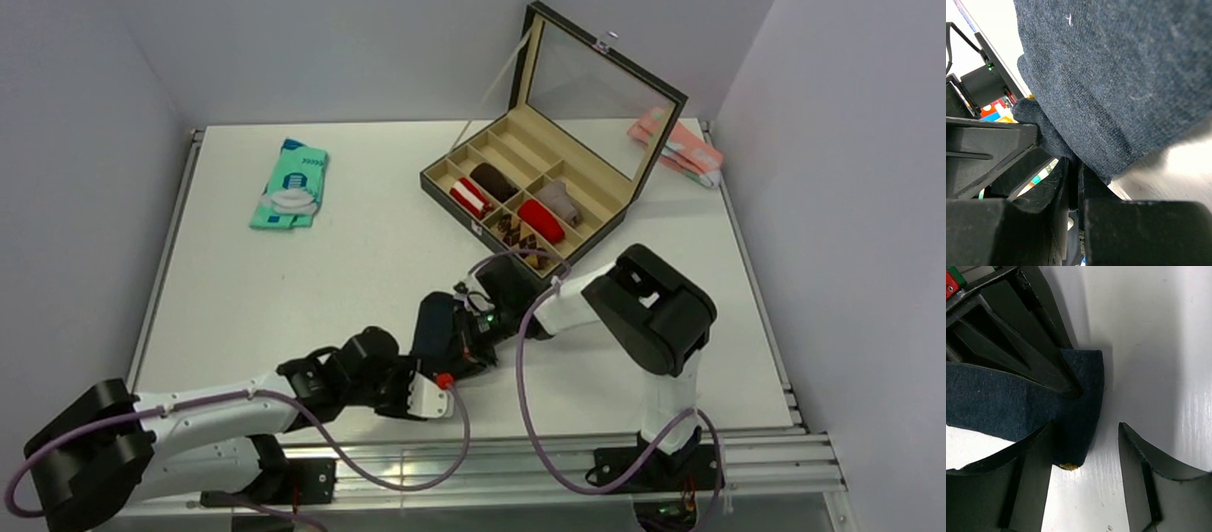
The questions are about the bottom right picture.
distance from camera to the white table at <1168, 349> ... 14 centimeters
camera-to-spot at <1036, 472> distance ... 10 centimeters
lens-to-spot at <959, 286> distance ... 10 centimeters
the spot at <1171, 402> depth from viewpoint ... 14 centimeters
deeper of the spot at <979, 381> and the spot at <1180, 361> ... the spot at <979, 381>
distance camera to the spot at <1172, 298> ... 13 centimeters
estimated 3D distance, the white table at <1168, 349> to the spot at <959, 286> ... 12 centimeters
